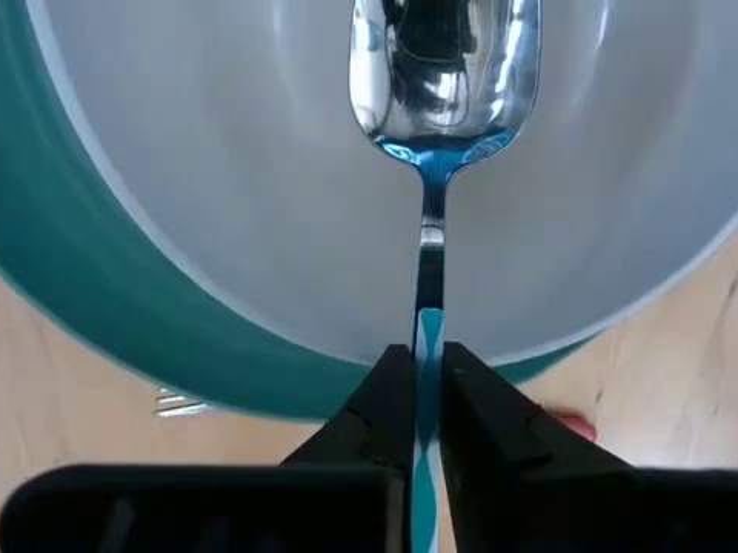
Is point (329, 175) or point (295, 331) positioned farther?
point (329, 175)

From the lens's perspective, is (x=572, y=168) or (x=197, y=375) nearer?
(x=572, y=168)

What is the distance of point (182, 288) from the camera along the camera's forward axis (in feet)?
0.55

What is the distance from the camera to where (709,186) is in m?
0.12

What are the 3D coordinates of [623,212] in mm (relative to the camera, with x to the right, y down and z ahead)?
(67, -17, 130)

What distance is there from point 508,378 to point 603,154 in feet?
0.28

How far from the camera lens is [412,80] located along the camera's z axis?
0.325ft

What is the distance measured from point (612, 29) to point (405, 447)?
5.35 inches

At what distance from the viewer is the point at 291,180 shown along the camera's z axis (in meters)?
0.13

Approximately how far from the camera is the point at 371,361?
4.46 inches

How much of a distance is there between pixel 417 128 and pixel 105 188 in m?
0.11

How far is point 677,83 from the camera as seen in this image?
125 millimetres

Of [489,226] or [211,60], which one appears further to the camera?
[489,226]

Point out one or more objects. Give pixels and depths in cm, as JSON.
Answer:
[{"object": "metal spoon", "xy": [442, 69], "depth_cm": 9.8}, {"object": "bowl", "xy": [188, 183], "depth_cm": 10.0}, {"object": "plate", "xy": [19, 200], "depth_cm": 14.2}]

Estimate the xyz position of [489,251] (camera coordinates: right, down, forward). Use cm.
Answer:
(3.4, -0.7, 14.1)

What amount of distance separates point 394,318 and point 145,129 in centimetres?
6.9

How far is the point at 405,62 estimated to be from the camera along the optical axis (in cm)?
9.8

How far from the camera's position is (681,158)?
122mm
